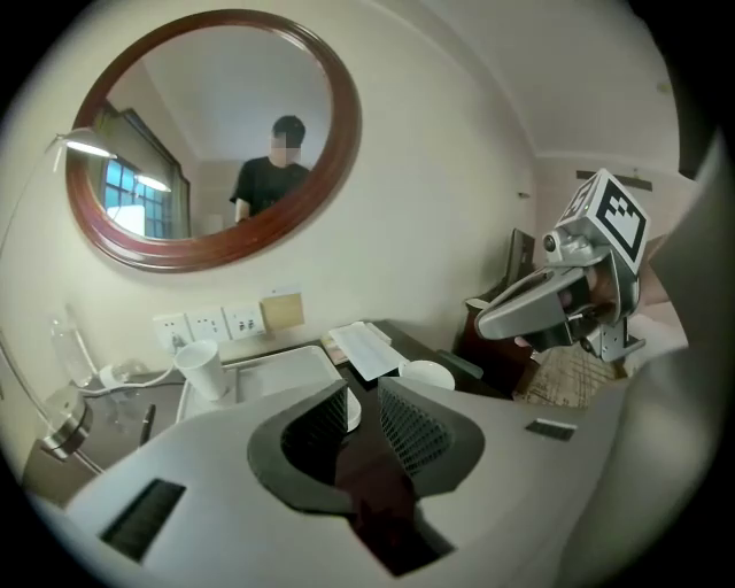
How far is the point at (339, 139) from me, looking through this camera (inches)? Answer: 14.7in
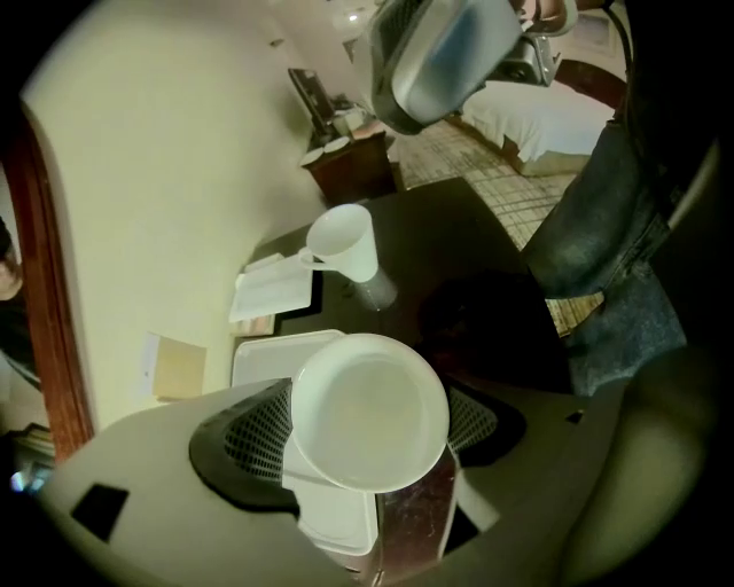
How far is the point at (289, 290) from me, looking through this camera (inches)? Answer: 11.2in
